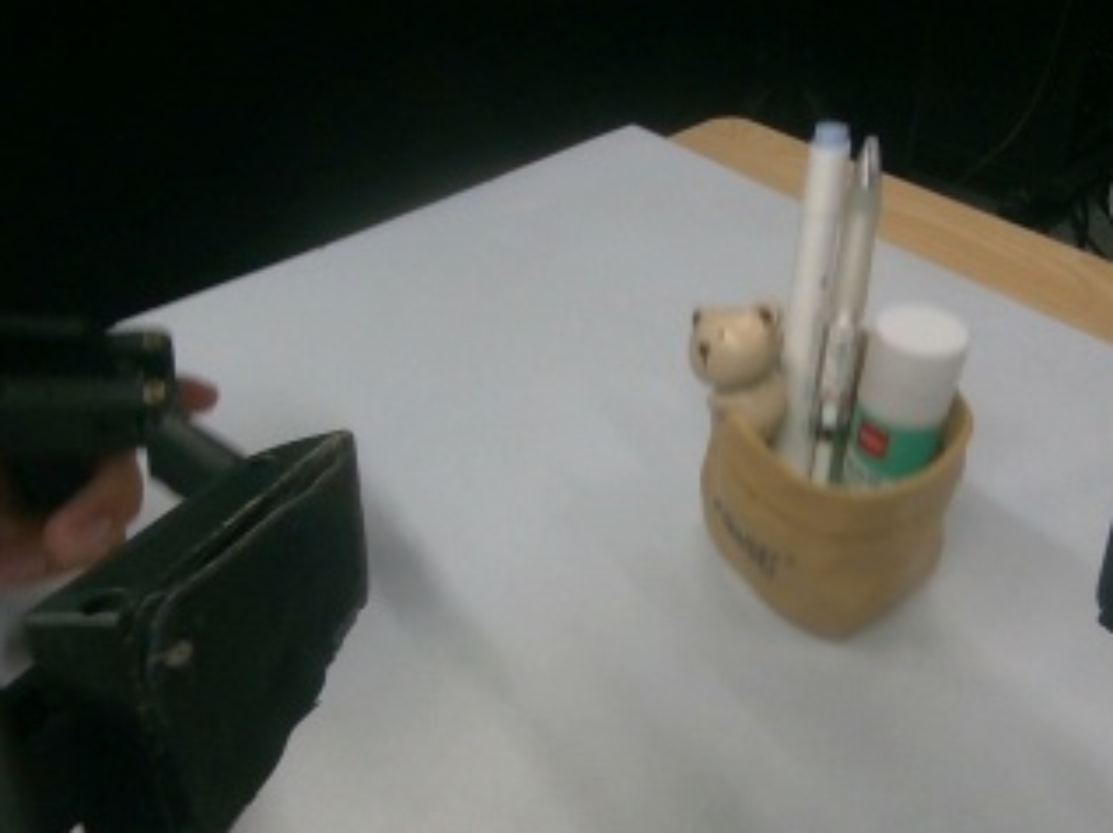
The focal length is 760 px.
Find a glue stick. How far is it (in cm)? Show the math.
Position in the image: (918, 337)
Endpoints: (860, 387), (948, 409)
Size in pixels = sqrt((948 - 860)^2 + (409 - 387)^2) = 91 px
Actual size: about 2.4 cm
Distance from the camera = focal length * actual size / size in pixels = 760 * 2.4 / 91 = 20.0 cm
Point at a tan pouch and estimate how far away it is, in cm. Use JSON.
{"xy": [831, 551], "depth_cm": 22.2}
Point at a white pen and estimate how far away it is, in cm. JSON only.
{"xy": [827, 176], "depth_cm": 23.0}
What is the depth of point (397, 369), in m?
0.386
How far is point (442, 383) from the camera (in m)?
0.375
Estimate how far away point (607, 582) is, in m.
0.281
